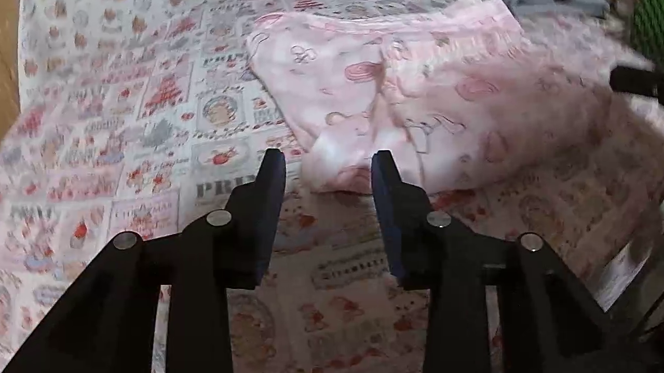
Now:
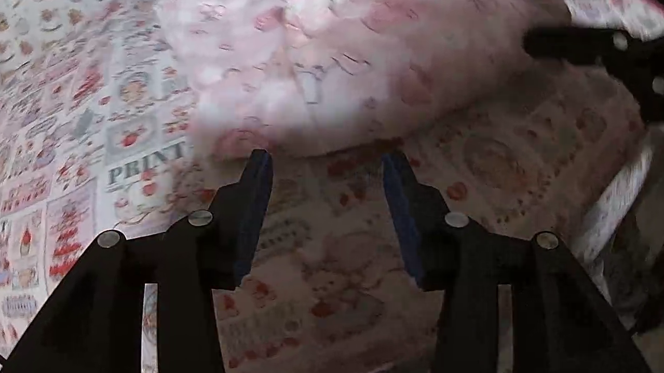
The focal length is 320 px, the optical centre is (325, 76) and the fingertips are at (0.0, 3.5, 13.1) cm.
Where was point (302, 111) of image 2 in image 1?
[413, 158]
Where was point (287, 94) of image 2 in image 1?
[399, 143]
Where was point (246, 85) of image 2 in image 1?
[358, 130]
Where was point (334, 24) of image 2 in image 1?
[429, 88]
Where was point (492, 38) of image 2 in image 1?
[554, 116]
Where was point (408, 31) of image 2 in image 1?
[492, 104]
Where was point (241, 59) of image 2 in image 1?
[340, 105]
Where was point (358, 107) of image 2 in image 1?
[456, 160]
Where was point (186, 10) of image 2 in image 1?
[281, 48]
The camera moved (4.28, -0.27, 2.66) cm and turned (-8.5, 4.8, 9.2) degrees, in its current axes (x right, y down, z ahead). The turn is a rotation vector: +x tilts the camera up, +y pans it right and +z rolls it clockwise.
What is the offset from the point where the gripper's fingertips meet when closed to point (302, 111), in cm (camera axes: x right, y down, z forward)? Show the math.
Same point in image 1: (413, 158)
Lens distortion: small
With the camera's turn undone = (413, 158) rotated by (8.5, -4.8, -9.2) degrees = (391, 96)
Shift in x = 391 − 302 = 89 px
Pixels from centre = 391 − 325 = 66 px
Depth = (focal length × move right − pixels from centre × move ahead) ÷ shift = (320 × 4.28 − 66 × 2.66) ÷ 89 = (1369.6 − 175.56) ÷ 89 = 1194.04 ÷ 89 = 13.4 cm
Right of the camera = (x − centre x) × depth ÷ focal length = (302 − 325) × 13.4 ÷ 320 = -1.0 cm
Down from the camera = (y − centre y) × depth ÷ focal length = (111 − 76) × 13.4 ÷ 320 = 1.5 cm
Offset = (right, down, depth) − fingertips = (-1.0, 1.5, 13.4) − (0.0, 3.5, 13.1) = (-1.0, -2.0, 0.3) cm
Between the fingers? maybe
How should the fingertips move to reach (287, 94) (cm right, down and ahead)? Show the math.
Same point in image 1: (399, 143)
Lens distortion: small
With the camera's turn undone = (399, 143) rotated by (8.5, -4.8, -9.2) degrees = (376, 84)
Shift in x = 376 − 287 = 89 px
Pixels from centre = 376 − 325 = 51 px
Depth = (focal length × move right − pixels from centre × move ahead) ÷ shift = (320 × 4.28 − 51 × 2.66) ÷ 89 = (1369.6 − 135.66) ÷ 89 = 1233.94 ÷ 89 = 13.9 cm
Right of the camera = (x − centre x) × depth ÷ focal length = (287 − 325) × 13.9 ÷ 320 = -1.7 cm
Down from the camera = (y − centre y) × depth ÷ focal length = (94 − 76) × 13.9 ÷ 320 = 0.8 cm
Offset = (right, down, depth) − fingertips = (-1.7, 0.8, 13.9) − (0.0, 3.5, 13.1) = (-1.7, -2.7, 0.8) cm
Between the fingers? no
